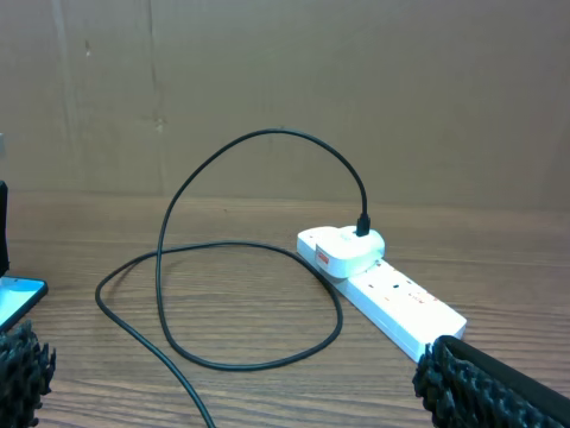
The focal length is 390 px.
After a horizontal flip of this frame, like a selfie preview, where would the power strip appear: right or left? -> left
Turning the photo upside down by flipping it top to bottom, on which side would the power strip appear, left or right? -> right
